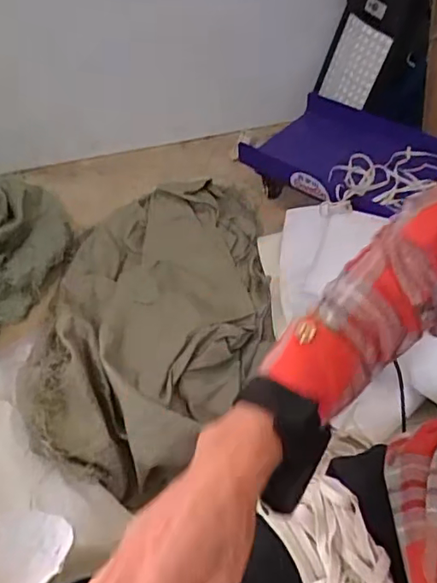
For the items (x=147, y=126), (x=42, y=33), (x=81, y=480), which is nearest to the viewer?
(x=81, y=480)

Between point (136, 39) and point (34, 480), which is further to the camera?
point (136, 39)

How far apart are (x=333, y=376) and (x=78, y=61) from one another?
1.183 meters

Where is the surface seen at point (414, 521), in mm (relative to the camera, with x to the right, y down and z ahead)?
(133, 156, 371)

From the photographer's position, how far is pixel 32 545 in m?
0.524

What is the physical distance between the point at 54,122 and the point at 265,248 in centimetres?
78.3

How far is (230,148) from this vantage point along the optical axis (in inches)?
57.90

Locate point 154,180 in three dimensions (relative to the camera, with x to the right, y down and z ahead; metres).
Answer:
(-0.169, -0.294, 1.447)

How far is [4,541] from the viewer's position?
20.38 inches

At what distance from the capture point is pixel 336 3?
1663 millimetres

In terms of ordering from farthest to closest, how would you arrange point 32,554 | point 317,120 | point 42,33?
point 317,120
point 42,33
point 32,554

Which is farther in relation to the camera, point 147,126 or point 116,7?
point 147,126

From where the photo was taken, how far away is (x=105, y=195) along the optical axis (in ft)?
4.670

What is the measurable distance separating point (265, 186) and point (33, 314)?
595 mm

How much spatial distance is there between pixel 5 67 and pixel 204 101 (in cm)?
53.6

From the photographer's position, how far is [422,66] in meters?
1.251

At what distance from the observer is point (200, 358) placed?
91.5cm

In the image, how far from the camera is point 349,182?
125.2cm

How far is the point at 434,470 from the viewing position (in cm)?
38.0

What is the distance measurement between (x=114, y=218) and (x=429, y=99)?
2.623ft

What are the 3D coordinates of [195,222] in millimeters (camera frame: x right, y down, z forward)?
(-50, -150, 1180)

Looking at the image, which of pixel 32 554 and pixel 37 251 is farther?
pixel 37 251

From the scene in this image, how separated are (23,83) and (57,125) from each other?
180 mm
